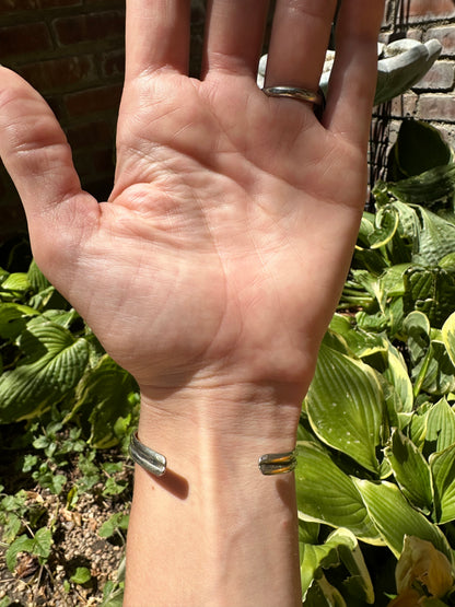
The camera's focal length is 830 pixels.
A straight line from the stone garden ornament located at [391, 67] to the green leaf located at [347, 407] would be 0.47 m long.
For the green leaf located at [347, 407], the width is 0.09 m.
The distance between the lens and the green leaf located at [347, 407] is 0.92 m.
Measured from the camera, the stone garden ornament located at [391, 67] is 1.10 m away.
